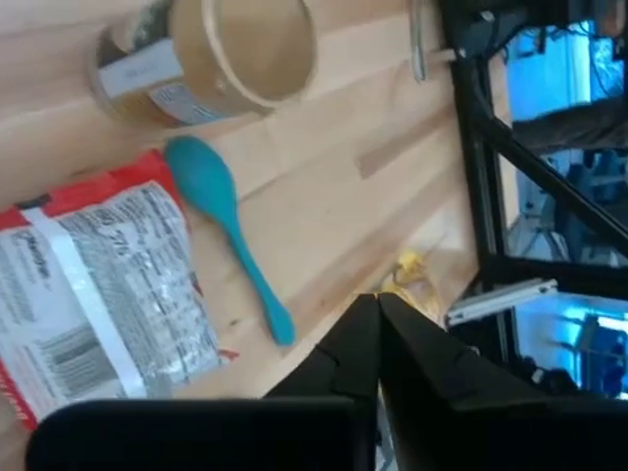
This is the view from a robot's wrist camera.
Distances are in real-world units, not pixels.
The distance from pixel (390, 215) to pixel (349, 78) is 0.14 meters.
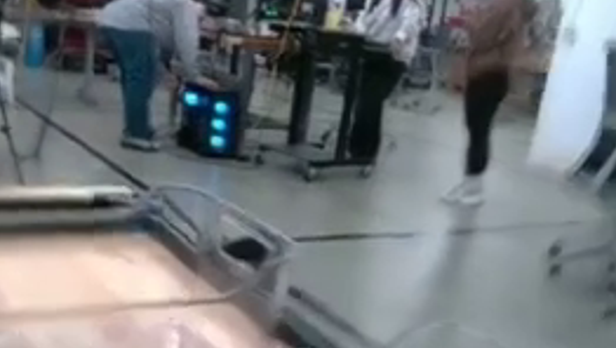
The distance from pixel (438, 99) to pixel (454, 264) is 2.79 meters.
